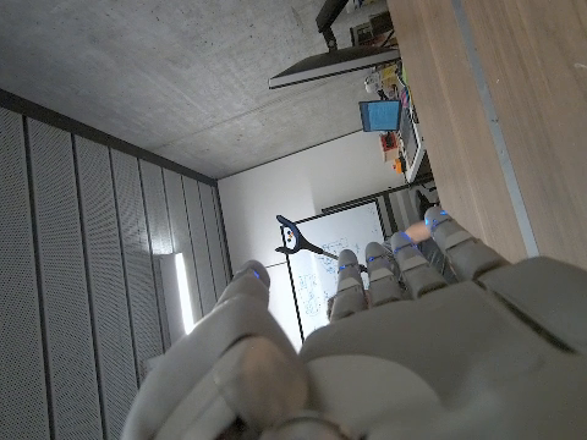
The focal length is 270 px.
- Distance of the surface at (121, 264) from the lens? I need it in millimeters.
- 1599mm
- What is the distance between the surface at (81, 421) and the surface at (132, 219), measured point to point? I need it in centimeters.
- 96.2cm
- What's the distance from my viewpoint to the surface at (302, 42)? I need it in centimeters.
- 130.1cm
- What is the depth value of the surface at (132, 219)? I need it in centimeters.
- 174.3cm
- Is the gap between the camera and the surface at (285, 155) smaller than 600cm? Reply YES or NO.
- YES
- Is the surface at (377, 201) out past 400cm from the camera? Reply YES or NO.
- NO
